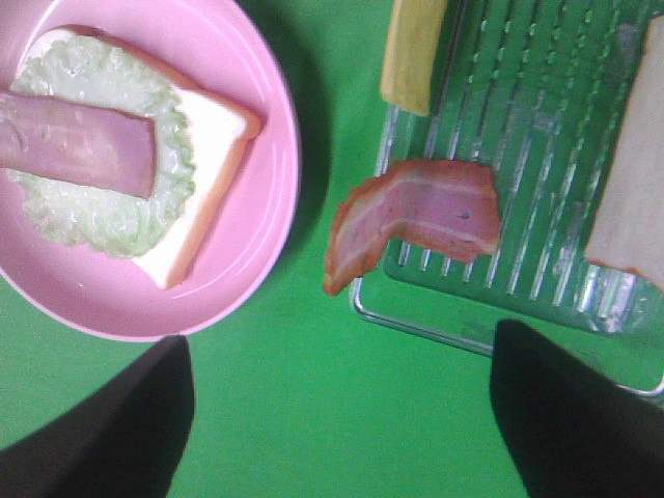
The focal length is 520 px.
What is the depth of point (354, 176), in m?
0.270
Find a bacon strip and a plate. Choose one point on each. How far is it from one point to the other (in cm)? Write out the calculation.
Bacon strip: pixel (56, 139), depth ≈ 27.4 cm
Plate: pixel (100, 295), depth ≈ 30.7 cm
Gap in the image plane ≈ 8.6 cm
Depth gap = 30.7 - 27.4 = 3.3 cm
Straight-line distance = √(gap in the image plane² + depth gap²) = √(8.6² + 3.3²) = 9.2 cm
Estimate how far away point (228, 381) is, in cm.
31.2
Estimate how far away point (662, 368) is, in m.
0.251
